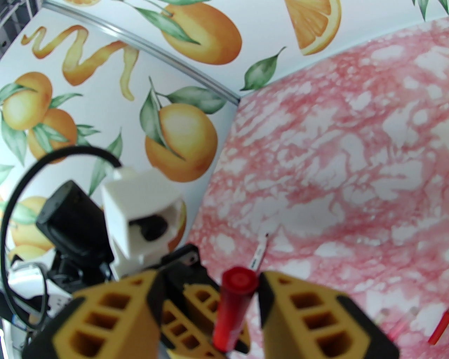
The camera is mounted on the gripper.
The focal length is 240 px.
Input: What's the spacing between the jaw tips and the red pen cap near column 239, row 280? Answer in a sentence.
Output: Measured at the fingertips, my distance to the red pen cap near column 239, row 280 is 1.0 cm.
